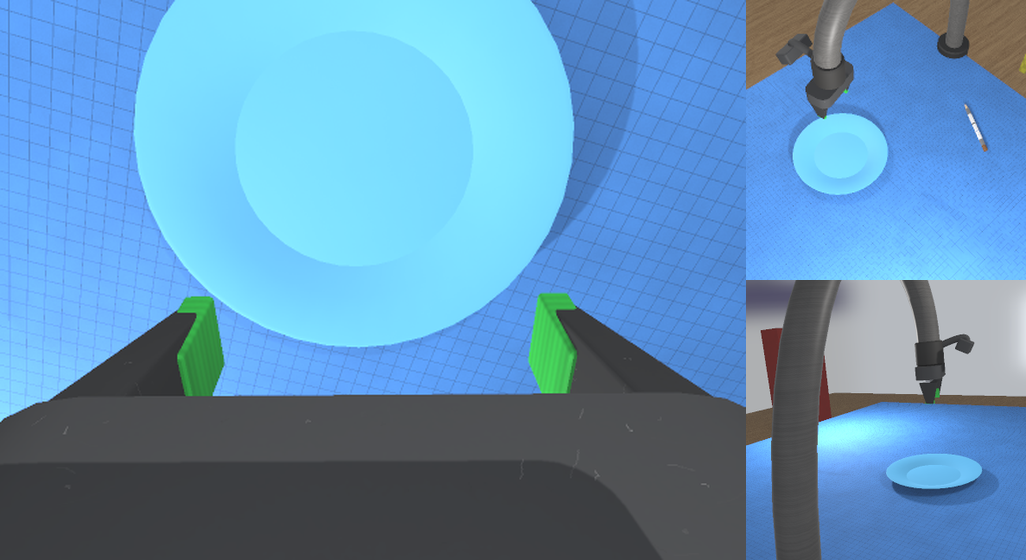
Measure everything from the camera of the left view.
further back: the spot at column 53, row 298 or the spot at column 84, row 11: the spot at column 53, row 298
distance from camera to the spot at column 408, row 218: 29.6 cm
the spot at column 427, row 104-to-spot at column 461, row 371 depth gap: 8.4 cm
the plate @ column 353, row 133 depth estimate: 27.4 cm
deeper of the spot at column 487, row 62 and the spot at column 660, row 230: the spot at column 660, row 230
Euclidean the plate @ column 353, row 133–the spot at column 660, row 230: 18.3 cm
